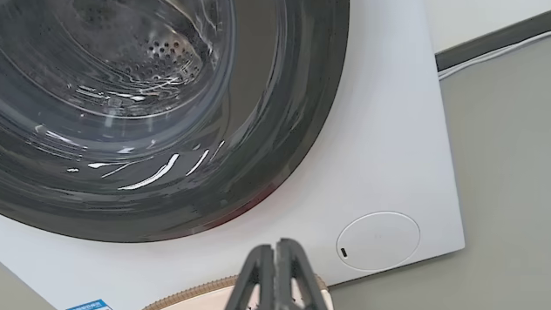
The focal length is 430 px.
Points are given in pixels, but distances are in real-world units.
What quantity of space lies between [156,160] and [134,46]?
11.4 centimetres

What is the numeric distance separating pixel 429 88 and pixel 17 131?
0.447m

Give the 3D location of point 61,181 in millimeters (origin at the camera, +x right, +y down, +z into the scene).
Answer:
(-240, 29, 472)

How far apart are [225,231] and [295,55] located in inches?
9.77

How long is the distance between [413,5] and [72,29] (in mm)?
334

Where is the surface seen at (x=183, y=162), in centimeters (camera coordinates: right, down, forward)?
(-9.7, 0.8, 45.0)

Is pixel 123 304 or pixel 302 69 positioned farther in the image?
pixel 123 304

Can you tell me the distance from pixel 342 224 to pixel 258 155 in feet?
0.577

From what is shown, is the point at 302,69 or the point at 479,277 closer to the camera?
the point at 302,69

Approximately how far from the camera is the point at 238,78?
42.0cm

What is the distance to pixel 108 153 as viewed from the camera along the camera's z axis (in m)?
0.462

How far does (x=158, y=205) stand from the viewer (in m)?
0.461

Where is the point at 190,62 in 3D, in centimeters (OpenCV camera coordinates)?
(-8.3, -8.9, 42.7)

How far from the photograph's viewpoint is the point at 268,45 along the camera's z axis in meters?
0.400

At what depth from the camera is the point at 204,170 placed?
1.484 feet

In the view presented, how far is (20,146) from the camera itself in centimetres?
47.7

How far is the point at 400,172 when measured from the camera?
0.512 m

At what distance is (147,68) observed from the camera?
44.2 centimetres

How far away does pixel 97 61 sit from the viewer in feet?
1.506

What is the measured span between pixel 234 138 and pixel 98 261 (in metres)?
0.264
